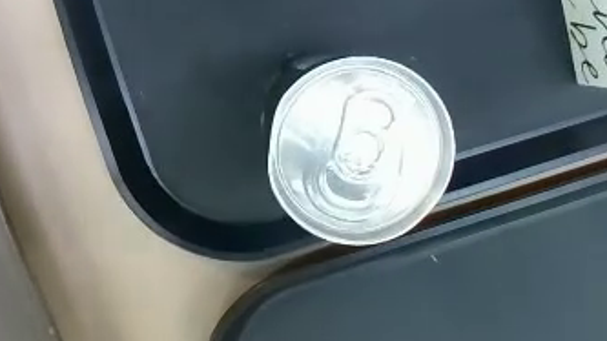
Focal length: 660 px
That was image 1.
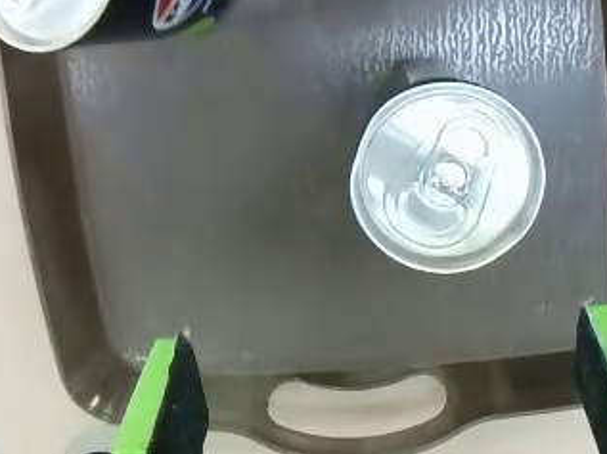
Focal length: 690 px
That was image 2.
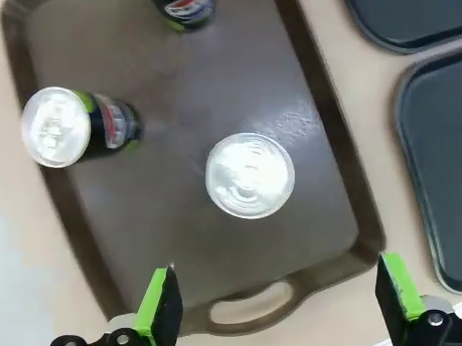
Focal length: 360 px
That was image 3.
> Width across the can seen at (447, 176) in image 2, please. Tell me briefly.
I'd say 5.1 centimetres.
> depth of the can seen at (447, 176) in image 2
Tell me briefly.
17.8 centimetres, roughly.
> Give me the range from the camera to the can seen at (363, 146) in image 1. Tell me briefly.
It's roughly 17.5 centimetres from the lens.
